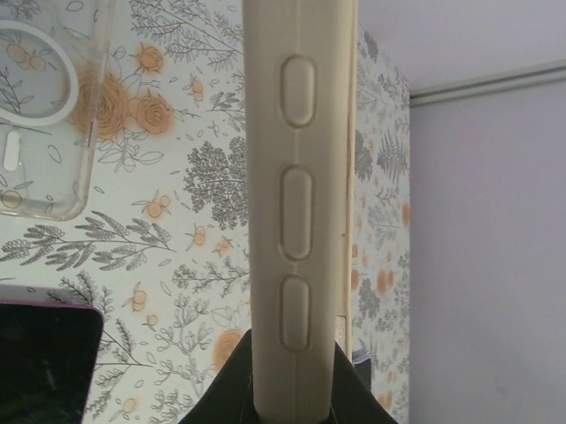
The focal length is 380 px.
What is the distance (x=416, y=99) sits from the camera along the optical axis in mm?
811

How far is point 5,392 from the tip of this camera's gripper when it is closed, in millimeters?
175

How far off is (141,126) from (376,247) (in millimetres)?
436

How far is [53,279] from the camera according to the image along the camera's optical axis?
0.213 m

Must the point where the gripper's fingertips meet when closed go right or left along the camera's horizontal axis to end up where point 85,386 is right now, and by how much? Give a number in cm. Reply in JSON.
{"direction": "left", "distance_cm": 11.5}

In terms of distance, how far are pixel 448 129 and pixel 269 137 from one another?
0.827 metres

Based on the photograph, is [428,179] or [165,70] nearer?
[165,70]

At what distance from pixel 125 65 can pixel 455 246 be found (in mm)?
690

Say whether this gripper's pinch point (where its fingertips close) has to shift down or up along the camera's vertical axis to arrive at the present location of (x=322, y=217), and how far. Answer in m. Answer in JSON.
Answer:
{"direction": "up", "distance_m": 0.033}

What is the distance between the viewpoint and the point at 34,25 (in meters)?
0.208

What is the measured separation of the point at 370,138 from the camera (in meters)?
0.599

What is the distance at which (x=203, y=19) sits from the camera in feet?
1.030

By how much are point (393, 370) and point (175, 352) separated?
490 millimetres

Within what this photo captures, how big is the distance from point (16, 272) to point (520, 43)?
0.744 m

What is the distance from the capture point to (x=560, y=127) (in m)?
0.675

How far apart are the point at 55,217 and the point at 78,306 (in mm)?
52

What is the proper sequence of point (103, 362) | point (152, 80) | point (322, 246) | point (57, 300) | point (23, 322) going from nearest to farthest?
point (322, 246), point (23, 322), point (57, 300), point (103, 362), point (152, 80)

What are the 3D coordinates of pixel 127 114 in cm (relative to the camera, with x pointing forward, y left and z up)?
(25.4, 10.3, 6.5)

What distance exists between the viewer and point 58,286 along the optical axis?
215 millimetres

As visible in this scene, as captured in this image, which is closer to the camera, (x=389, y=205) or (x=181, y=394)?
(x=181, y=394)

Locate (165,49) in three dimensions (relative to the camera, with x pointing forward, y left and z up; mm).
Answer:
(281, 86, 120)

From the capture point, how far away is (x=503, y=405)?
686 mm

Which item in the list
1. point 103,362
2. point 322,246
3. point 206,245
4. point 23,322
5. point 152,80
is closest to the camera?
point 322,246

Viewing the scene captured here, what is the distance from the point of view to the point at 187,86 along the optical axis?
298mm

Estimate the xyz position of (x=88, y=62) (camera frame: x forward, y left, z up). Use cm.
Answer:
(23.3, 11.9, 9.2)

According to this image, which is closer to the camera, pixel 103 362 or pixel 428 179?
pixel 103 362

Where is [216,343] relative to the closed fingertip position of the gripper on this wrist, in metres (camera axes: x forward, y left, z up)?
(0.220, 0.057, -0.074)
